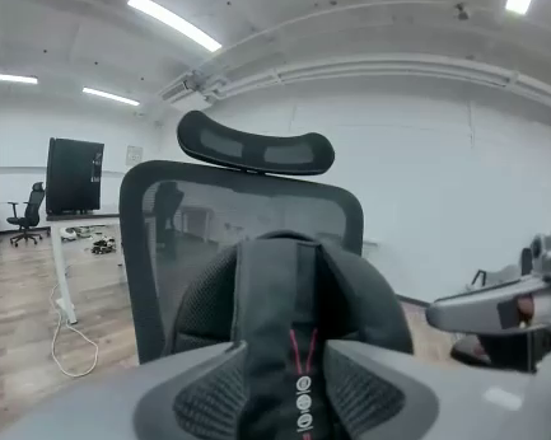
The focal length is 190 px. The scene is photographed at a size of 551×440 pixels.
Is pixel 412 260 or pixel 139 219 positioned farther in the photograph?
pixel 412 260

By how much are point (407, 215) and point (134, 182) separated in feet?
8.167

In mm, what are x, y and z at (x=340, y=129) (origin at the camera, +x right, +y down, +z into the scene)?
(870, -1262, 2462)

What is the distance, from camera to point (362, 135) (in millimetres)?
2309

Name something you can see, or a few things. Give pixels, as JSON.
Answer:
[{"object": "bag", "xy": [285, 291]}]

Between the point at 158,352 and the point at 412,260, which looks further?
the point at 412,260

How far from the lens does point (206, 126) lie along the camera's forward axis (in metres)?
0.402

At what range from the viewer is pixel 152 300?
0.865ft

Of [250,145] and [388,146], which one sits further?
[388,146]

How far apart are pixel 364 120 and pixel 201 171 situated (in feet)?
8.619

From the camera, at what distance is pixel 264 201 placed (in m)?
0.420

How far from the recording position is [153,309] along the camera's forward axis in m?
0.258

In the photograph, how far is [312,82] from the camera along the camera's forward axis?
270.3 cm

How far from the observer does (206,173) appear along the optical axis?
1.261 ft

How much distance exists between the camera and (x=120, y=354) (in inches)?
30.82

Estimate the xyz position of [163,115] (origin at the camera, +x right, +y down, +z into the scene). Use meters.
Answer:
(-3.026, -2.924, 4.597)

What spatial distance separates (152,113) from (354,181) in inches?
211.23

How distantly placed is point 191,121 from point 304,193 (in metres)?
0.299
